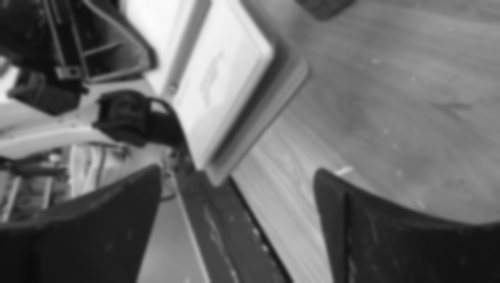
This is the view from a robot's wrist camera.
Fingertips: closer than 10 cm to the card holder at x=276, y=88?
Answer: Yes
